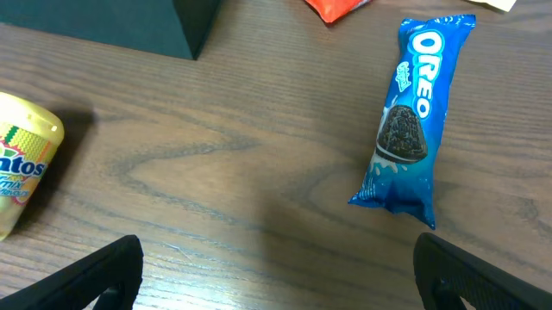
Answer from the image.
Query: In which direction and by how much should the end effector translate sideways to align with the blue packet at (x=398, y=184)? A rough figure will do.
Result: right 3 inches
Query: Robot, how far forward along the gripper's pointing direction is the blue packet from your fingertips? A rough figure will do.
Result: roughly 3 inches
